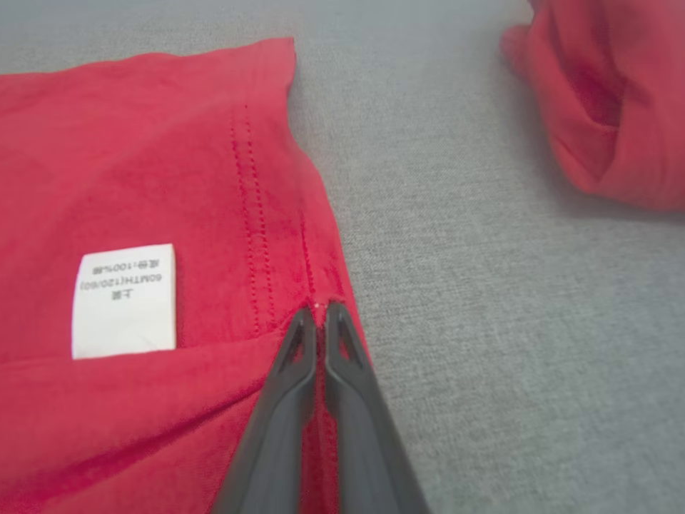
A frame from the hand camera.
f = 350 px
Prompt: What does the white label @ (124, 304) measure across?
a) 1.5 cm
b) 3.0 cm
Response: b)

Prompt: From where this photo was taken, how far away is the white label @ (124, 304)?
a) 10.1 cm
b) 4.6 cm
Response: a)

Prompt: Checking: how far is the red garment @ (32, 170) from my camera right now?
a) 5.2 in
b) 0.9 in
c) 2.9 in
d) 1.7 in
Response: a)

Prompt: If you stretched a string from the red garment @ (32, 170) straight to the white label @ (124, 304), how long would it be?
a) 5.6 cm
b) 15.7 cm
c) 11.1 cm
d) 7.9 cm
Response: d)

